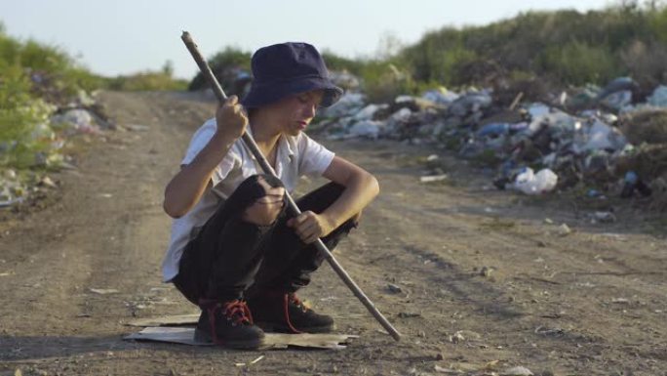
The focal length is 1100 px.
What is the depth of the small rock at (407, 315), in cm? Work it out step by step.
Edge pixels: (396, 315), (421, 314)
Physical span: about 10.7 cm
Span in the image = sqrt((421 - 396)^2 + (315 - 314)^2) = 25 px
Distance = focal length * physical span / span in the image = 1100 * 10.7 / 25 = 470.8 cm
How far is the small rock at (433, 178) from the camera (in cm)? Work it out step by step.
Edge pixels: (419, 179), (447, 177)
Physical span: about 30.6 cm
Span in the image = sqrt((447 - 419)^2 + (179 - 177)^2) = 28 px
Distance = focal length * physical span / span in the image = 1100 * 30.6 / 28 = 1202.1 cm
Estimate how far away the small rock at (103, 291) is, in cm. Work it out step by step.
Edge pixels: (89, 290), (118, 291)
Physical span: about 14.7 cm
Span in the image = sqrt((118 - 89)^2 + (291 - 290)^2) = 29 px
Distance = focal length * physical span / span in the image = 1100 * 14.7 / 29 = 557.6 cm
